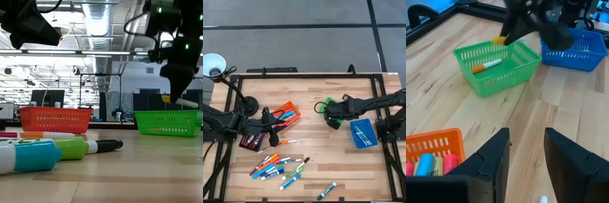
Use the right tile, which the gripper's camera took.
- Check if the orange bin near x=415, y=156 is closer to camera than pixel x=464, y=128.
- Yes.
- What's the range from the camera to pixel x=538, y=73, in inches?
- I'd estimate 17.9 in.
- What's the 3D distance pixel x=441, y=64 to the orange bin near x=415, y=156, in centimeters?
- About 25.1 cm, straight-line.
